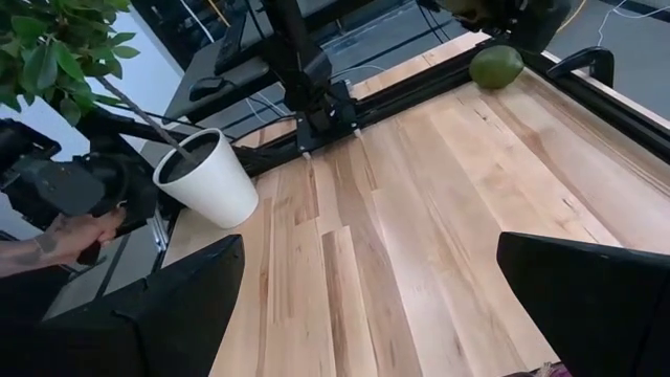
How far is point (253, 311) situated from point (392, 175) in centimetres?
28.1

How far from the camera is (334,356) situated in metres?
0.37

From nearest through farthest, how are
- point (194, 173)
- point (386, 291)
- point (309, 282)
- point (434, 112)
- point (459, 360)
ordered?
point (459, 360) < point (386, 291) < point (309, 282) < point (194, 173) < point (434, 112)

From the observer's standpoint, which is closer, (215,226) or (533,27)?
(533,27)

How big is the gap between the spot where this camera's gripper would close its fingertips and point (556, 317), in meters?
0.05

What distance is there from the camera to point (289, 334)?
40.6 centimetres

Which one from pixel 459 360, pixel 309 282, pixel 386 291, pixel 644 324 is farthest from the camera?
pixel 309 282

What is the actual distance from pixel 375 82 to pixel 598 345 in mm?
740

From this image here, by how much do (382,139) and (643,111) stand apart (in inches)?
13.87

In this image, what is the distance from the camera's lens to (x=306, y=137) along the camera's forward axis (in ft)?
2.18

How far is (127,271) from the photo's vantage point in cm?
211.6

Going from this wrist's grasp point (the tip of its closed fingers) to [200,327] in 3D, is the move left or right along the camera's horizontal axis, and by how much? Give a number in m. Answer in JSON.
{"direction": "left", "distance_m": 0.043}

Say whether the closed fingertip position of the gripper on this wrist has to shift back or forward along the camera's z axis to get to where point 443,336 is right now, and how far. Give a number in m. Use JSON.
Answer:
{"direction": "forward", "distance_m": 0.226}

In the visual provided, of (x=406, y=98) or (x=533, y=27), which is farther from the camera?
(x=406, y=98)

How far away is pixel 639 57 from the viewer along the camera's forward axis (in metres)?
1.69

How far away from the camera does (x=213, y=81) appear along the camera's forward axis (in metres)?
0.95

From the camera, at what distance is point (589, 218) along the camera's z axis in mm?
356

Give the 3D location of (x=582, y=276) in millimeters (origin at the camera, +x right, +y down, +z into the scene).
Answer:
(54, 20, 75)

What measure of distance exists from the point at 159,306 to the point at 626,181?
1.517ft

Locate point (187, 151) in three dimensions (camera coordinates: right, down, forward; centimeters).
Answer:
(-26.7, -6.4, 58.2)

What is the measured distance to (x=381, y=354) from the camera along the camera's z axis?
347mm

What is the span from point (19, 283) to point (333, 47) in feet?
10.36

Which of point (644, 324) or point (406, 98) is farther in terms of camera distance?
point (406, 98)

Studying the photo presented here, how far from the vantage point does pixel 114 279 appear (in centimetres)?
211.9

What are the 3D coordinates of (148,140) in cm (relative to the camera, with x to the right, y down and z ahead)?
(-37.2, -9.1, 64.2)

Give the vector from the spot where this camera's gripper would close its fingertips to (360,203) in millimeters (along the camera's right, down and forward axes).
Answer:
(18, 5, 404)

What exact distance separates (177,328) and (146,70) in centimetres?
362.1
